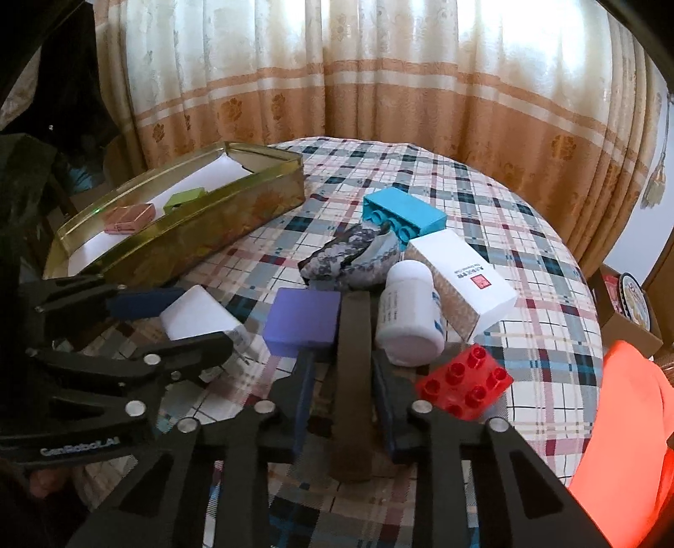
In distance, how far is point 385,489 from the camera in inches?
3.35

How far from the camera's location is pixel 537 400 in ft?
0.338

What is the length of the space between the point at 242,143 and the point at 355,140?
0.205m

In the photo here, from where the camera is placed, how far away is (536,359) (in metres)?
0.121

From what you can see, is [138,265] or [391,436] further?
[138,265]

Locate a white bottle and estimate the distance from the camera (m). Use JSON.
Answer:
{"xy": [407, 316], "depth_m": 0.118}

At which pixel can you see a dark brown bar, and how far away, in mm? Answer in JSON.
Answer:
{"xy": [352, 380], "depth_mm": 105}

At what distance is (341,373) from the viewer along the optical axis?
10.8 centimetres

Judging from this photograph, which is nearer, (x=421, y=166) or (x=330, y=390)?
(x=330, y=390)

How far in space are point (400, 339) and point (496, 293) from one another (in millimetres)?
70

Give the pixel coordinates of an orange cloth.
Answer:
(632,422)

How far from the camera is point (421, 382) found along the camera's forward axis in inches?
4.29

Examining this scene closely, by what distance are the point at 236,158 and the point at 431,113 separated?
421mm

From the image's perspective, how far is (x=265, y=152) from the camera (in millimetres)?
276

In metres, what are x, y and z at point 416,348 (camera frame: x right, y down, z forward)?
(0.037, 0.028, 0.120)

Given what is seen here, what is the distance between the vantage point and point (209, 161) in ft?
1.047

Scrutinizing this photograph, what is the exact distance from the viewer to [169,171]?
280mm

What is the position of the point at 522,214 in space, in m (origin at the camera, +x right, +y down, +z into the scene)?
(0.215, -0.089, 0.239)

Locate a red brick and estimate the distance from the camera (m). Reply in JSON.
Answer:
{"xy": [464, 384], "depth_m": 0.104}

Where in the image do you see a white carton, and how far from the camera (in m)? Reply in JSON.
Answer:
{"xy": [464, 283], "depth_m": 0.142}

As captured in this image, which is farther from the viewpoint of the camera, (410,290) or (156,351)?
(410,290)

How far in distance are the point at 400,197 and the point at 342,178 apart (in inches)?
5.04

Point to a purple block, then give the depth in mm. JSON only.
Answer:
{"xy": [301, 321], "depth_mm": 137}
